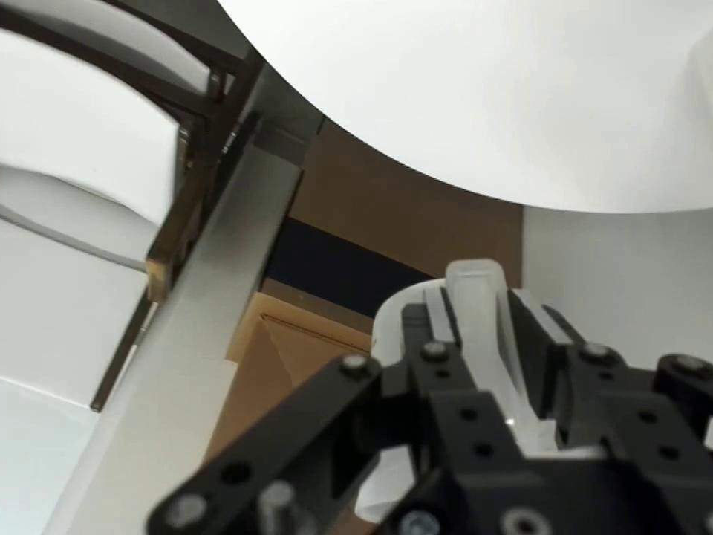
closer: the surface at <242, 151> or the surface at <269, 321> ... The surface at <269, 321>.
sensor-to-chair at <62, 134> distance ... 111.1 centimetres.
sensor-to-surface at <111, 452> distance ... 118.3 centimetres.
